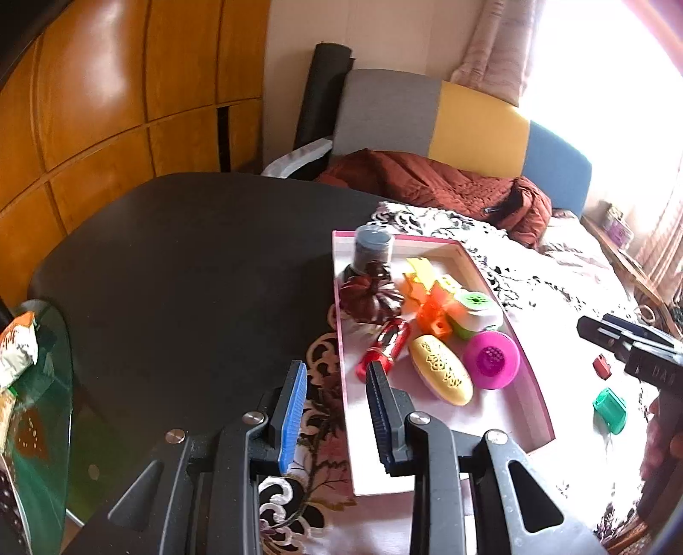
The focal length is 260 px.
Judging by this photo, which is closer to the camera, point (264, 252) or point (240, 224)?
point (264, 252)

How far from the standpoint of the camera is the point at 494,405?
0.206m

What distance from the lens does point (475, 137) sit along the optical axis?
74.8cm

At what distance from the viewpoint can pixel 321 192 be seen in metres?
0.503

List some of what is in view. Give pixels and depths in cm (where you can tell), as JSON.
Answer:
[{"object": "black table", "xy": [170, 278], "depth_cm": 29.9}, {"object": "rust blanket", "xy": [427, 183], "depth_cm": 67.5}, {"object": "pink tray", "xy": [529, 384], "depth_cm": 19.9}, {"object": "snack bag", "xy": [16, 349]}, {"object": "red cylinder", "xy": [386, 346], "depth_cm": 22.2}, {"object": "grey jar", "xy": [373, 252], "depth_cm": 26.9}]

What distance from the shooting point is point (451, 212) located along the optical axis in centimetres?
45.0

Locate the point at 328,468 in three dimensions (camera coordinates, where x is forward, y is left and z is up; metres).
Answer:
(0.166, 0.006, -0.127)

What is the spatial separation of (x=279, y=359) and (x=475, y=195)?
0.737 meters

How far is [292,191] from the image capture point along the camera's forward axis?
499 mm

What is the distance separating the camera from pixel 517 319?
0.297 metres

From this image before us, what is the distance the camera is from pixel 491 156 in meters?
0.757

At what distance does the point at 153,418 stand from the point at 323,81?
4.083 feet

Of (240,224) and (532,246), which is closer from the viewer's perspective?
(240,224)

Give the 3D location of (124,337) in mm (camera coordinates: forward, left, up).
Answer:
(227, 242, -44)

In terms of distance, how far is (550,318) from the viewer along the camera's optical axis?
1.005 feet

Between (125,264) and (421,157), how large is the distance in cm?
90.7

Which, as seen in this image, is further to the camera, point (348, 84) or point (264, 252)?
point (348, 84)

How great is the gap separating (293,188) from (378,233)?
317mm
